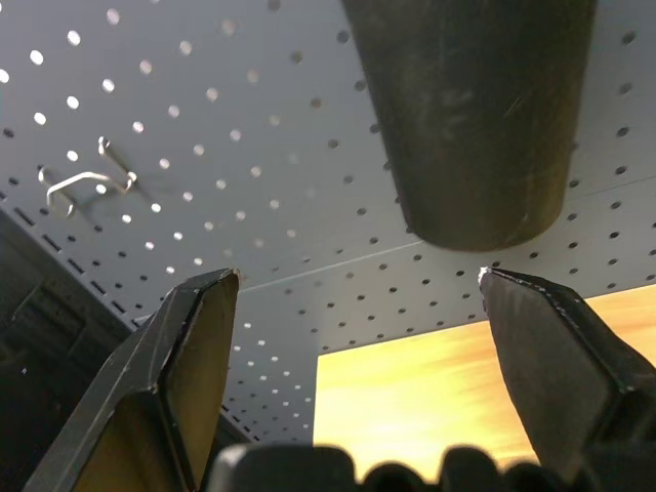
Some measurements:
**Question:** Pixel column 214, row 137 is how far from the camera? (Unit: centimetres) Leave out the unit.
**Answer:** 22.3

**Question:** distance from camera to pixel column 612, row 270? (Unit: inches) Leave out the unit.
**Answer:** 11.1

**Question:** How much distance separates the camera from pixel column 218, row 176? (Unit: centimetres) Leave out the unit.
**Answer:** 23.8

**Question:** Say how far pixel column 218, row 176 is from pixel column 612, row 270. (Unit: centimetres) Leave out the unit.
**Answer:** 27.5

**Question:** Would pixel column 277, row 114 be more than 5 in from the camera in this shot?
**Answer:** Yes

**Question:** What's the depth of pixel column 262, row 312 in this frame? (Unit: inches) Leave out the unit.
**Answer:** 12.5

